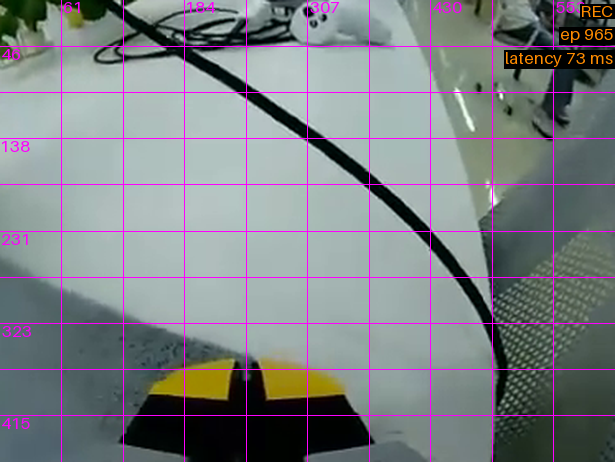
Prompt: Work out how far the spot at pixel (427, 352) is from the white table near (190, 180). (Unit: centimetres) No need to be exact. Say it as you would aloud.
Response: Seventeen centimetres

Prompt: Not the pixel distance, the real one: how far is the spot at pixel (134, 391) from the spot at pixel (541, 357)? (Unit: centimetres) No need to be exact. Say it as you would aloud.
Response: Eighteen centimetres

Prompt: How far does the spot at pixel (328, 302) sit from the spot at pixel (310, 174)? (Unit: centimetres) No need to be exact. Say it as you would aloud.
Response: Nine centimetres

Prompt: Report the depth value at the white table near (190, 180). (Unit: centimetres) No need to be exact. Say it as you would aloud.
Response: Twenty-one centimetres

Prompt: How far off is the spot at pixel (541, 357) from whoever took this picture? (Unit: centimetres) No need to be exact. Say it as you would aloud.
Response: Thirteen centimetres

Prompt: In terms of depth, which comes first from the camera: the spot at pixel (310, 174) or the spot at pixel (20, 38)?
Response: The spot at pixel (310, 174)

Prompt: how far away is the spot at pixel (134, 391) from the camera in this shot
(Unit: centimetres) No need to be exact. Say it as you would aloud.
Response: Twelve centimetres

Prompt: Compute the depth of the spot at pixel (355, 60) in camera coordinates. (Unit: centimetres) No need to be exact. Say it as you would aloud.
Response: Thirty-eight centimetres

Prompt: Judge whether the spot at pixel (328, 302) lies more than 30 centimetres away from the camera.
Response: No

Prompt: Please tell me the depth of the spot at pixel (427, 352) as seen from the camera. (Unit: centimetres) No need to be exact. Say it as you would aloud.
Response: Fourteen centimetres

